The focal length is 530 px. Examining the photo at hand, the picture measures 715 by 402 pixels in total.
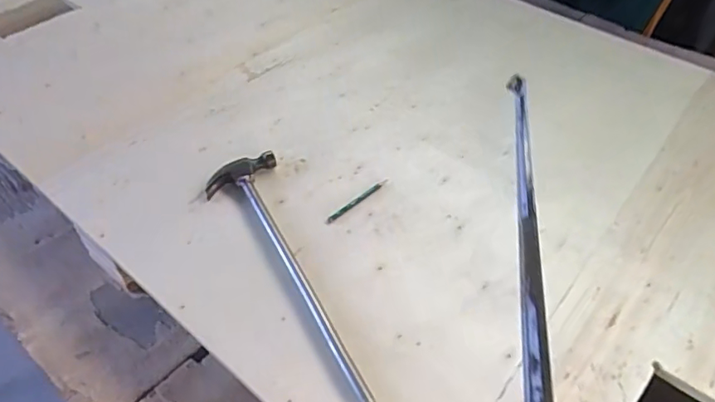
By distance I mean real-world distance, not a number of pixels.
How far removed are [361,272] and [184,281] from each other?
0.20 meters

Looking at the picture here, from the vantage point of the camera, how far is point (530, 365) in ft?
1.09

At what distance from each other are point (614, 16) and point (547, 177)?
0.78 metres

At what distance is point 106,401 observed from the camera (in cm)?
60.2

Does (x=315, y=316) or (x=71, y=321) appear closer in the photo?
(x=315, y=316)

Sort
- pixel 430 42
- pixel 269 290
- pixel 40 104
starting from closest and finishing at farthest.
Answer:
pixel 269 290 → pixel 40 104 → pixel 430 42

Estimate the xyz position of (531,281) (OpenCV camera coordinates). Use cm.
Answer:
(12.4, 5.7, 37.8)

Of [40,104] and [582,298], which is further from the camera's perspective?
[40,104]

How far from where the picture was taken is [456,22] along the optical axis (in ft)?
3.81

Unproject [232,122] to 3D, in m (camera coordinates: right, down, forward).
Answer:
(-0.192, -0.121, 0.817)

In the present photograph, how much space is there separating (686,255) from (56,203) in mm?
818

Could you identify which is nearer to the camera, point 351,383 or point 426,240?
point 351,383

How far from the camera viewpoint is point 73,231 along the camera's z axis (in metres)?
0.74

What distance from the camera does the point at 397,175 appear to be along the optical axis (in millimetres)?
744

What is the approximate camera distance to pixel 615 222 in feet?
2.29

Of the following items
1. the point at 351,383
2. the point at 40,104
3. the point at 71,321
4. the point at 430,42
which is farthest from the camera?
the point at 430,42

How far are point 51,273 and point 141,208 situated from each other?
6.43 inches

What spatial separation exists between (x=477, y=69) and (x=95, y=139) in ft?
2.18

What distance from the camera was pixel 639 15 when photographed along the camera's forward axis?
51.32 inches

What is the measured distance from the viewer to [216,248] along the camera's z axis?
63.4cm

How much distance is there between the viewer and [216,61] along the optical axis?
91.0 centimetres

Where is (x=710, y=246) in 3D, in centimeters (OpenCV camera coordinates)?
(44.6, 5.7, 67.0)

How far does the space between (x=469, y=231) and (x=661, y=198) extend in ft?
0.92
